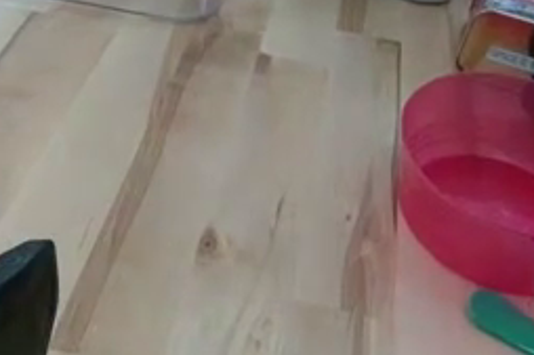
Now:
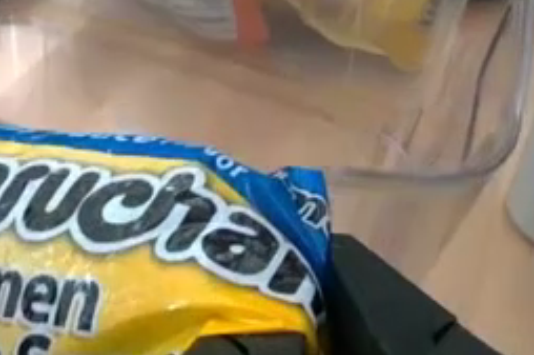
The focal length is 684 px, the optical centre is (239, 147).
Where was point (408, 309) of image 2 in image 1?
on the gripper
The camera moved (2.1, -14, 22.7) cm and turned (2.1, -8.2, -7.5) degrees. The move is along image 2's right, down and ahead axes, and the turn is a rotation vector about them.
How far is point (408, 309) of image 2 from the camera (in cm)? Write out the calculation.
Match in image 1: it moves with the camera, so can't triangulate
Depth by eye: about 7.9 cm
